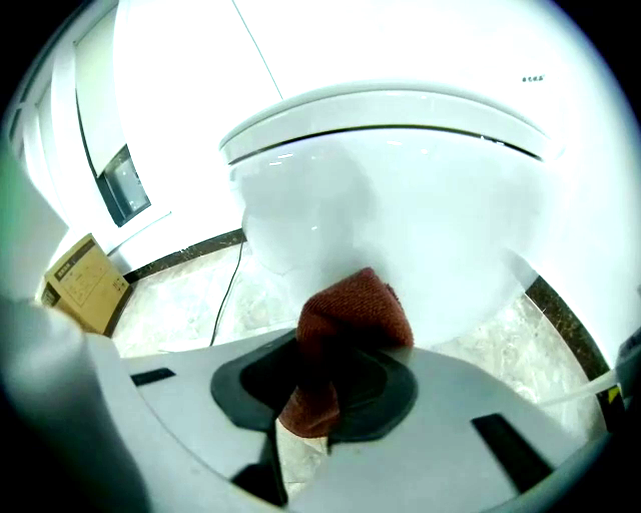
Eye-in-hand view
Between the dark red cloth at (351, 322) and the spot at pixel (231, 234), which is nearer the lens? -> the dark red cloth at (351, 322)
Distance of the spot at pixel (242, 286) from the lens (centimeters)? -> 57.9 cm
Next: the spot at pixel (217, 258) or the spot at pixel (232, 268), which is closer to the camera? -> the spot at pixel (232, 268)
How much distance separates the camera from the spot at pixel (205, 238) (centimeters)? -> 81.3 cm
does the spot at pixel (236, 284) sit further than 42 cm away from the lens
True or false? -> true
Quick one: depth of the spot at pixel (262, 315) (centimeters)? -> 45.8 cm
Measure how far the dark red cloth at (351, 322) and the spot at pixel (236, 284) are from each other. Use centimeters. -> 63.2 cm
